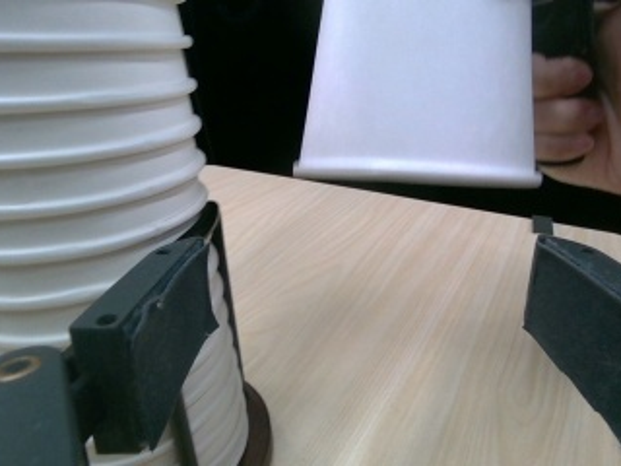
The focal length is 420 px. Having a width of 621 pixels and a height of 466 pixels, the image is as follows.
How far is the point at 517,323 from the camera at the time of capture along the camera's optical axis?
1.001 ft

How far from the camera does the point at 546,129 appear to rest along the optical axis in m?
0.200

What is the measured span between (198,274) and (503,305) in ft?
0.966

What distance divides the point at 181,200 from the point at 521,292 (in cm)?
30.2

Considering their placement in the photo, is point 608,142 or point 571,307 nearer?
point 571,307

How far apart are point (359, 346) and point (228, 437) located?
0.125 metres

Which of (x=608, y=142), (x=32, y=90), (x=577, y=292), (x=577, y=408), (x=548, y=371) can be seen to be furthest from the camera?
(x=548, y=371)

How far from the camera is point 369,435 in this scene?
0.720ft

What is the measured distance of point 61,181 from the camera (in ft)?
0.371

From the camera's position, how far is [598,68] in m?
0.190

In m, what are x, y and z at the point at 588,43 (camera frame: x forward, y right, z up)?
(0.179, 0.123, 0.083)

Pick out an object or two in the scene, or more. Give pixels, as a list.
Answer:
- held cup [420, 88]

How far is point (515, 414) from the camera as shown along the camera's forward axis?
230 mm

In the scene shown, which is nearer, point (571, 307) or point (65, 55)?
point (571, 307)

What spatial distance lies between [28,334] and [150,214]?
1.96 inches

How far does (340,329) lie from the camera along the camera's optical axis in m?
0.302

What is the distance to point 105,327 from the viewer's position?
6.5 centimetres

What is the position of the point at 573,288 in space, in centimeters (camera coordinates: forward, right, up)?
(8.2, 5.3, -1.1)
